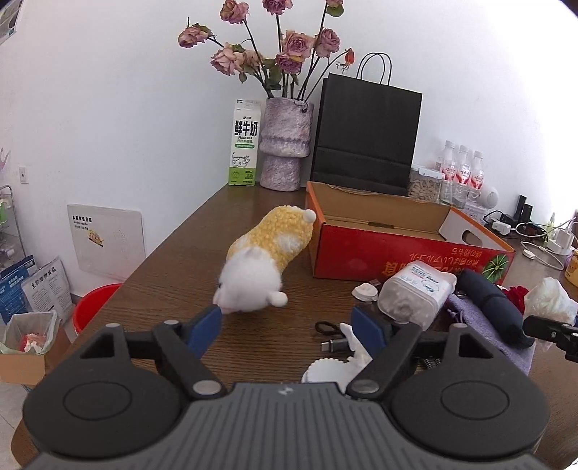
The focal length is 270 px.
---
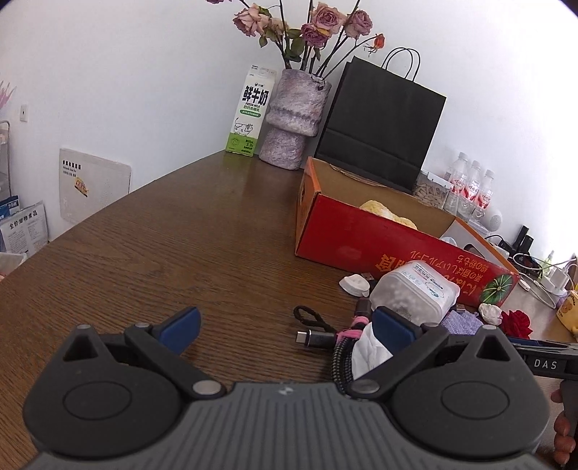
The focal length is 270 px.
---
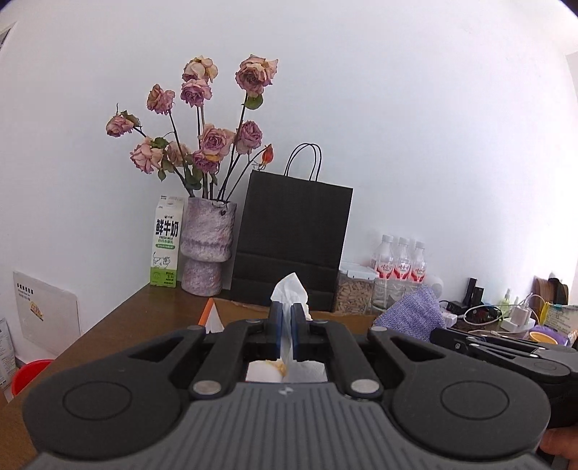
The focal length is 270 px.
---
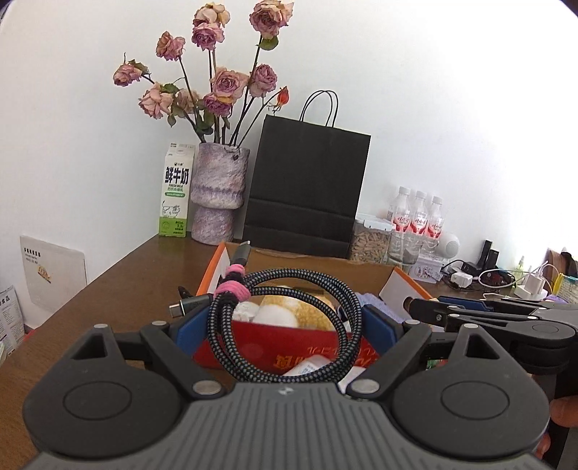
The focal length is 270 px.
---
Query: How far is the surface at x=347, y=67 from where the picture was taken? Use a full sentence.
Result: The surface at x=347, y=67 is at a depth of 62.0 cm.
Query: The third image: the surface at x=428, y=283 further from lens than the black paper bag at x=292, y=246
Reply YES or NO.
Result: YES
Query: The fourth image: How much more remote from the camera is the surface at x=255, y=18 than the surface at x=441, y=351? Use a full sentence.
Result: From the camera, the surface at x=255, y=18 is more distant than the surface at x=441, y=351 by 25.9 cm.
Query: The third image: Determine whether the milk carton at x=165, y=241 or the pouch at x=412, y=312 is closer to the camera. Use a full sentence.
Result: The nearer to the camera, of the milk carton at x=165, y=241 and the pouch at x=412, y=312, is the pouch.
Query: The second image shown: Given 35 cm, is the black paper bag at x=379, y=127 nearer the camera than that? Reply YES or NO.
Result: NO
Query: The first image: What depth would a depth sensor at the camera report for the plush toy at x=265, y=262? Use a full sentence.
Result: The z-distance from the camera to the plush toy at x=265, y=262 is 22.1 cm.
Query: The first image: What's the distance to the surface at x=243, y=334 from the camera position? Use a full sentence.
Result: Judging by eye, the surface at x=243, y=334 is 22.9 cm from the camera.
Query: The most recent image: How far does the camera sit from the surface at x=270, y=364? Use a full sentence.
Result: From the lens, the surface at x=270, y=364 is about 26.0 cm away.
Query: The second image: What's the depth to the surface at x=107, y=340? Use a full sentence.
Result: The estimated depth of the surface at x=107, y=340 from the camera is 7.9 cm.
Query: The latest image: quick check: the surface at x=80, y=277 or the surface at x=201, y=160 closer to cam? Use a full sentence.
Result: Comparing how far the surface at x=80, y=277 and the surface at x=201, y=160 are from the camera, the nearer is the surface at x=201, y=160.
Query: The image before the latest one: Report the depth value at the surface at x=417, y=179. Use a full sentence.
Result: Measured from the camera, the surface at x=417, y=179 is 75.2 cm away.
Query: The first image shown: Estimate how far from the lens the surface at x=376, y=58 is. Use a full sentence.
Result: The camera sees the surface at x=376, y=58 at a depth of 61.3 cm.
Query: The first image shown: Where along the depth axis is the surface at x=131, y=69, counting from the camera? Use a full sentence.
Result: From where the picture was taken, the surface at x=131, y=69 is about 65.2 cm away.
